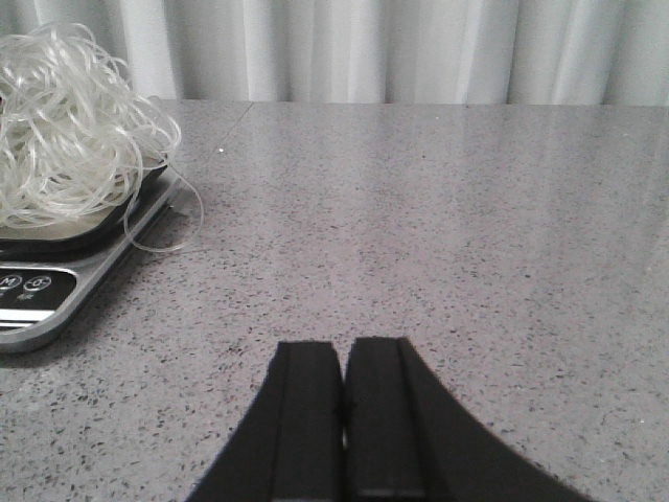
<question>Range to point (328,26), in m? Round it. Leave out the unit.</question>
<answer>0.65</answer>
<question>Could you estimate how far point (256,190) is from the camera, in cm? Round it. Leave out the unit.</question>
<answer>41</answer>
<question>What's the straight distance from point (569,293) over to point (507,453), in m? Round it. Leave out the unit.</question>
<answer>0.23</answer>
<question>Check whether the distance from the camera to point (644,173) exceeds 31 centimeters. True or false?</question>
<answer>true</answer>
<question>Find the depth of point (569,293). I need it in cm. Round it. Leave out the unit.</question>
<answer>28</answer>
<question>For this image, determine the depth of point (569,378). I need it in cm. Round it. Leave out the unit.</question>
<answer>22</answer>
